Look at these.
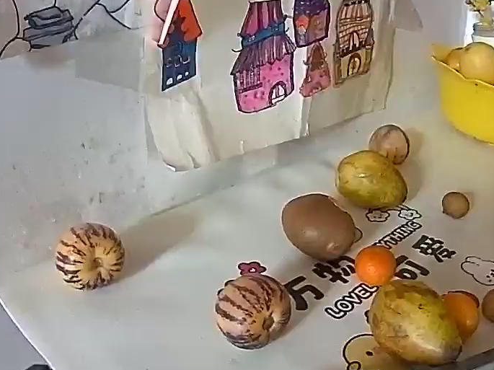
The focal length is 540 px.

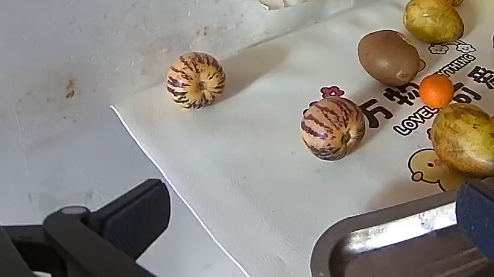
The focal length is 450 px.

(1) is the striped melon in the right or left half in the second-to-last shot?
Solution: left
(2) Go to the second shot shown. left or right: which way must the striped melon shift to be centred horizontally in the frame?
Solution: left
